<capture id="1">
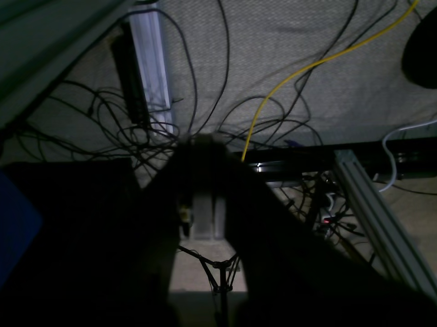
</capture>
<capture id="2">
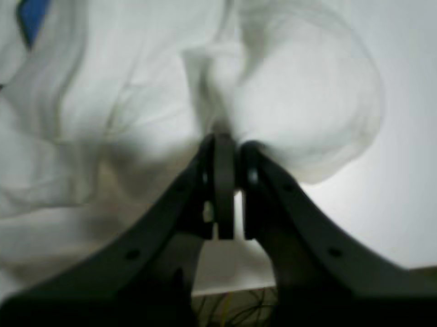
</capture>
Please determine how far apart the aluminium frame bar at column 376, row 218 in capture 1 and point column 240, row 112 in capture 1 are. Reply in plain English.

The distance of the aluminium frame bar at column 376, row 218 in capture 1 from point column 240, row 112 in capture 1 is about 0.429 m.

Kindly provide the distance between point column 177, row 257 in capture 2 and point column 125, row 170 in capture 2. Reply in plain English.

The distance of point column 177, row 257 in capture 2 from point column 125, row 170 in capture 2 is about 0.074 m.

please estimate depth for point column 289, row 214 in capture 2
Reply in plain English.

The picture puts point column 289, row 214 in capture 2 at a depth of 0.069 m.

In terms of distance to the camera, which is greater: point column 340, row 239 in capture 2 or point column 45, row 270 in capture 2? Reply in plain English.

In terms of distance to the camera, between point column 340, row 239 in capture 2 and point column 45, row 270 in capture 2 the larger belongs to point column 45, row 270 in capture 2.

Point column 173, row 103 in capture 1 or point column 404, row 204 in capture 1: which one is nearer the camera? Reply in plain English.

Looking at point column 173, row 103 in capture 1 and point column 404, row 204 in capture 1, the camera sits closer to point column 173, row 103 in capture 1.

